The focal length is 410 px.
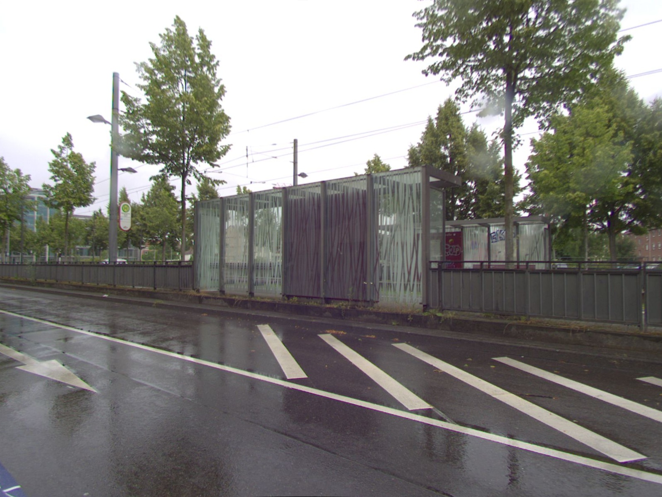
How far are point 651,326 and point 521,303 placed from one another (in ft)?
5.21

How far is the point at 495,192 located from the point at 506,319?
77.6ft

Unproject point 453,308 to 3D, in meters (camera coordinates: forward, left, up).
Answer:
(7.41, -2.15, -1.02)

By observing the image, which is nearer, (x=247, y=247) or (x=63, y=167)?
(x=247, y=247)

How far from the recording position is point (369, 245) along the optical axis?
8417 millimetres

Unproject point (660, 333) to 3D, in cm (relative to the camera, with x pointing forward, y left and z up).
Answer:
(574, -434, -109)

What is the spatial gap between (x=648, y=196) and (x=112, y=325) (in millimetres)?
27251

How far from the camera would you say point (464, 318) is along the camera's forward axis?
23.7 feet

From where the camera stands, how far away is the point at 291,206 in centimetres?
989

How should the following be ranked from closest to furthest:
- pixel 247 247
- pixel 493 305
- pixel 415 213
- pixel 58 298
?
1. pixel 493 305
2. pixel 415 213
3. pixel 247 247
4. pixel 58 298

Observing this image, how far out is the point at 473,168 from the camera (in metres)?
33.4

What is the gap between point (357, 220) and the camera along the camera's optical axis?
28.7ft

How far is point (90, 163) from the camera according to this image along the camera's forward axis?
18.9m

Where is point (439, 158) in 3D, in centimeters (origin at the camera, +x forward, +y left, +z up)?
(3047, -784, 631)

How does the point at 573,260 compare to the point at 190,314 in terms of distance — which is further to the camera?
the point at 190,314

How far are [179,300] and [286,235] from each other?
178 inches

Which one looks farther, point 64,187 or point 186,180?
point 64,187

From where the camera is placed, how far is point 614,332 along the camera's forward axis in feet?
19.5

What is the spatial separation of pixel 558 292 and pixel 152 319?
38.4 ft

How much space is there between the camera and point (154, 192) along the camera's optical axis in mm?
53929

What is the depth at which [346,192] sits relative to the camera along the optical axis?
35.2 feet

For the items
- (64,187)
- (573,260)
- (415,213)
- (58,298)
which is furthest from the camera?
(64,187)

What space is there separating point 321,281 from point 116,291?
9.09 meters
